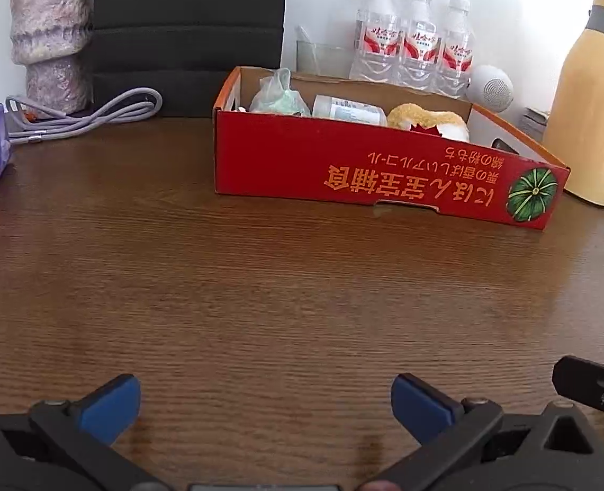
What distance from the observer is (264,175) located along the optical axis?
0.306 meters

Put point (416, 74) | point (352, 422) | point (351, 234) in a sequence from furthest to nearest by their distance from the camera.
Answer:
point (416, 74), point (351, 234), point (352, 422)

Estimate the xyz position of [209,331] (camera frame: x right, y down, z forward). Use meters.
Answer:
(-0.046, 0.043, 0.191)

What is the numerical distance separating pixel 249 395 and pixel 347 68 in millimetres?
515

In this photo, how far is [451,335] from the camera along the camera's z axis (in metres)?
0.211

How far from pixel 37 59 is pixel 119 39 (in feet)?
0.410

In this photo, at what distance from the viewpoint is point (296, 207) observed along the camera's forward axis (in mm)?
309

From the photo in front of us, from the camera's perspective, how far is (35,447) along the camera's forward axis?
0.233ft

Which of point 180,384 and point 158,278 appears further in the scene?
point 158,278

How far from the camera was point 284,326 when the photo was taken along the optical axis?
0.660ft

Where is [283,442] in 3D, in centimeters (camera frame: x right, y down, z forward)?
(-0.6, 7.9, 14.5)

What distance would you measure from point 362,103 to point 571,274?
30.2cm

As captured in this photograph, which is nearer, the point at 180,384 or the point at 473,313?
the point at 180,384

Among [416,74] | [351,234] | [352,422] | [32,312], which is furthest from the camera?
[416,74]

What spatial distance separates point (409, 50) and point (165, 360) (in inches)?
21.20

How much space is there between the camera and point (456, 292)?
24.6 cm

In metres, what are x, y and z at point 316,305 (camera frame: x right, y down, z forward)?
(0.008, 0.033, 0.217)

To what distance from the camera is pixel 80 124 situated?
0.416m

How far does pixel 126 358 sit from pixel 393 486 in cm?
14.8

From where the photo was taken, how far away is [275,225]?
28.3 cm

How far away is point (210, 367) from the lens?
172 mm

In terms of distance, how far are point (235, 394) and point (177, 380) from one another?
2.7 centimetres

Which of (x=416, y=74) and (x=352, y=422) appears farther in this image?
(x=416, y=74)
